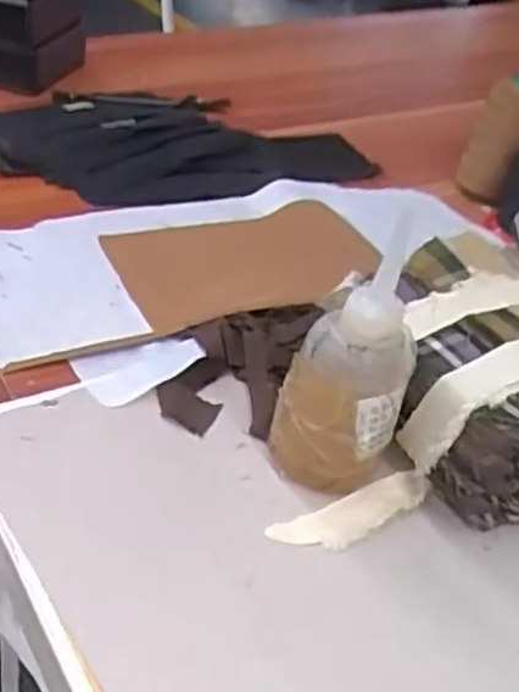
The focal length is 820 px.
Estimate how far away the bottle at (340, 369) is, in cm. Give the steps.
Edges: (406, 211), (317, 491)
Actual size ≈ 16.0 cm
Size in the image = √((406 − 317)² + (491 − 211)²) = 294 px
Distance from the camera = focal length × actual size / size in the image = 820 × 16.0 / 294 = 44.6 cm
